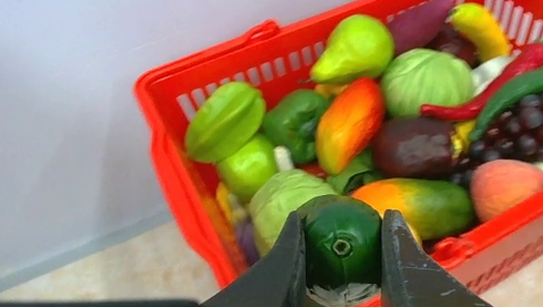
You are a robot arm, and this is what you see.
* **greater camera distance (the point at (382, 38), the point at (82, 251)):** The point at (82, 251)
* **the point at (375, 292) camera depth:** 12.8 centimetres
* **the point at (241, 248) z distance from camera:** 49.0 centimetres
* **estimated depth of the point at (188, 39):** 54.6 centimetres
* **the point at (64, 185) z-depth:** 61.8 centimetres
